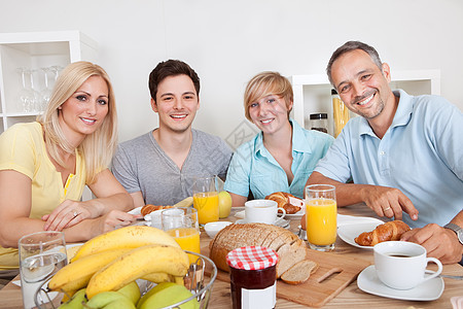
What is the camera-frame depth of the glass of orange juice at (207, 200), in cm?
125.2
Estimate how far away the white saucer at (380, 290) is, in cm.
68.7
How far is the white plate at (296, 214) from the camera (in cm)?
128.6
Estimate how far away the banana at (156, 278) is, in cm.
57.6
